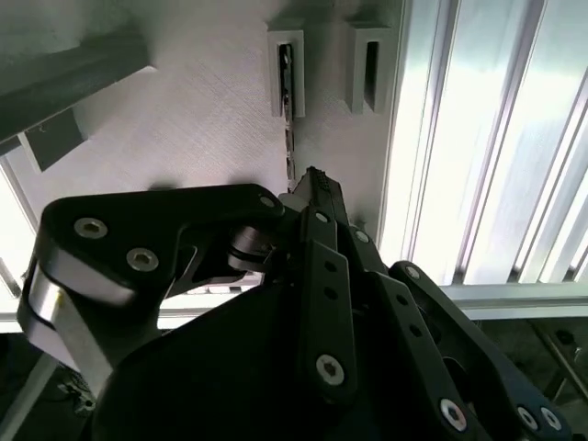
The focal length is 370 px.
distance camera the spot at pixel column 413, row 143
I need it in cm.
20.0 centimeters, roughly.
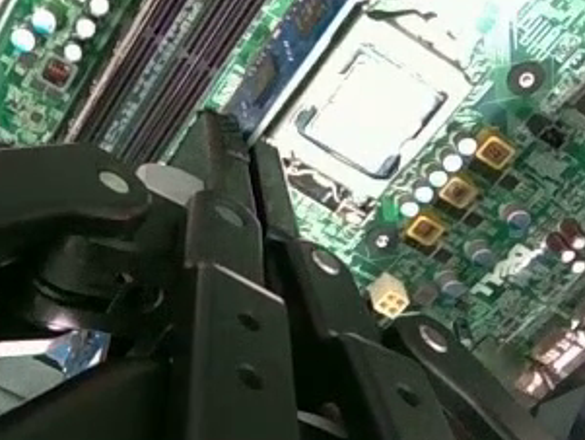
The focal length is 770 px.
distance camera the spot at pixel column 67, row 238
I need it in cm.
10.5 centimeters, roughly.
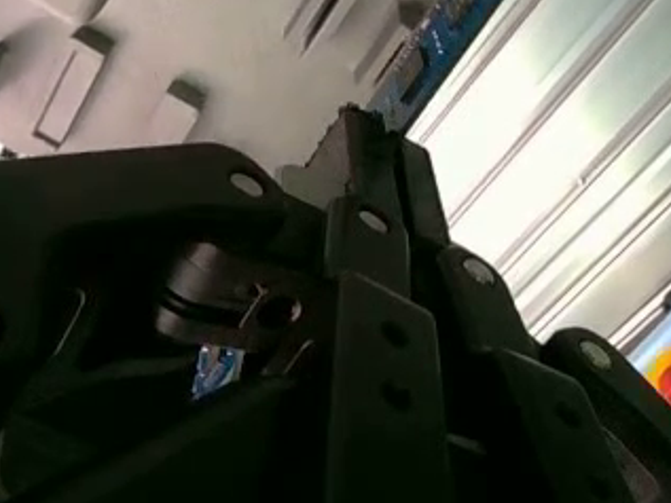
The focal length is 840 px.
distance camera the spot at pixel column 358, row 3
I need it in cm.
35.5 centimeters, roughly.
